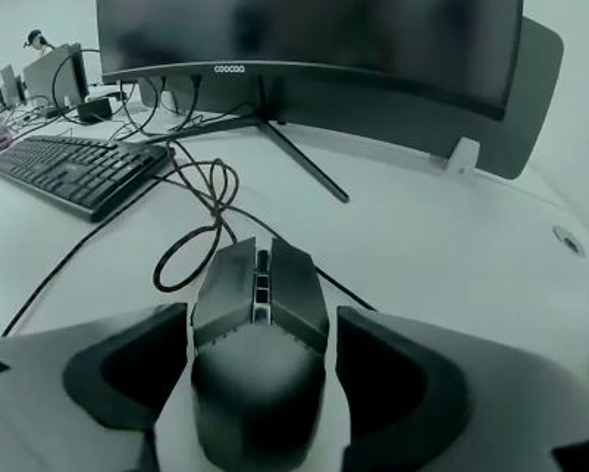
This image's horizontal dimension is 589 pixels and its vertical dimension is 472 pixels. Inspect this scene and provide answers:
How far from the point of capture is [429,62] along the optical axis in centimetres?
16.7

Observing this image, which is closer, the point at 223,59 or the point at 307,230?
the point at 307,230

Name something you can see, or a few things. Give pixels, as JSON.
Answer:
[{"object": "black computer mouse", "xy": [257, 362]}]

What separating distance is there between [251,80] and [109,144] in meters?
0.268

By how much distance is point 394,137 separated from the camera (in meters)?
0.334

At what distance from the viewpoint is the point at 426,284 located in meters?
0.166

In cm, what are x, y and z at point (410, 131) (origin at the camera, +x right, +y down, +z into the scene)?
(19.0, -15.9, 31.8)

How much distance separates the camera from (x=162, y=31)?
19.9 cm

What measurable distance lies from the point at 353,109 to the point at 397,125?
0.247 feet

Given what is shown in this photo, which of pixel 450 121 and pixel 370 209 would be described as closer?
pixel 370 209

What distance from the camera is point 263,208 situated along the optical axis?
0.680 feet

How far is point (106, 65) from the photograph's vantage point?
0.247m

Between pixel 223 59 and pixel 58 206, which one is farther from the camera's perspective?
pixel 223 59

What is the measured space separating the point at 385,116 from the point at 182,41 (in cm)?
32.3

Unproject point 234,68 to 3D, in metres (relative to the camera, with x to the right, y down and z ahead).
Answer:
(-0.068, -0.204, 0.218)

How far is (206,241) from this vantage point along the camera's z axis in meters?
0.168

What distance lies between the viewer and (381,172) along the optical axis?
0.946ft

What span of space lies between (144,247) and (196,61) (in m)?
0.255
